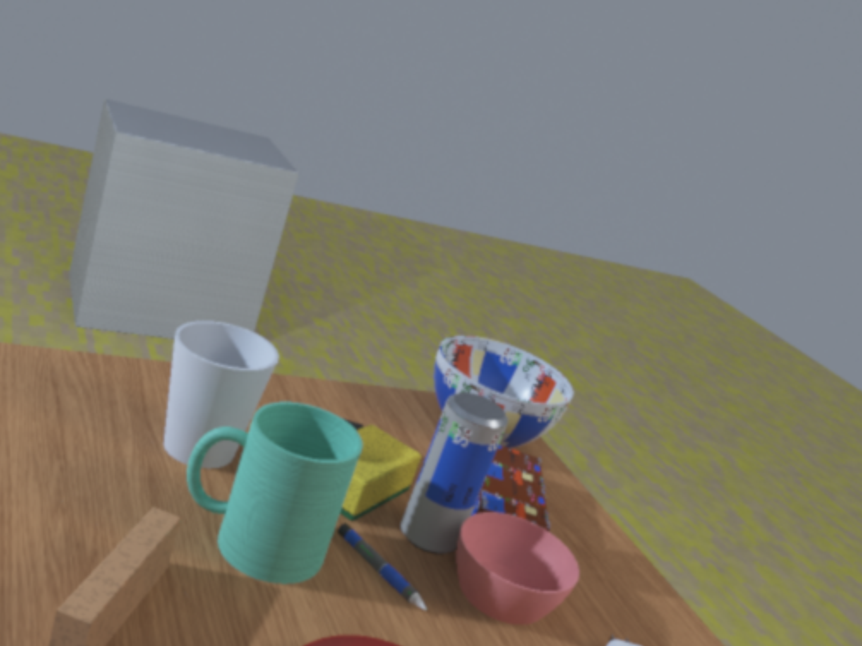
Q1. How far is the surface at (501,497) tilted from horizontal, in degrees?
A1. 0

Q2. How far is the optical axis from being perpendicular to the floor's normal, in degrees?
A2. 19

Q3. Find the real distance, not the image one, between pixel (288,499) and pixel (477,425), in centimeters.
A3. 16.7

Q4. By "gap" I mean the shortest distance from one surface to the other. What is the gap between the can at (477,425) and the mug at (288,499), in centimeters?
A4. 8.2

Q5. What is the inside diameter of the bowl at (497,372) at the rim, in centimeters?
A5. 15.0

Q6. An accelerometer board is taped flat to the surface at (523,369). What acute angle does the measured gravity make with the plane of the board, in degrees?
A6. 9

